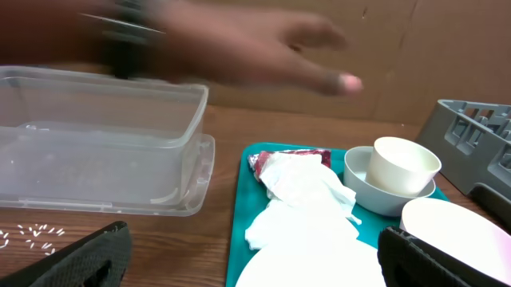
1. Please say distance from gripper finger tip until the white napkin at pixel 311,203.
A) 24 cm
B) 49 cm
A
2. How far forward, along the gripper's axis, is the teal tray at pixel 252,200 from the tips of the jaws?
A) 21 cm
B) 32 cm
C) 50 cm
A
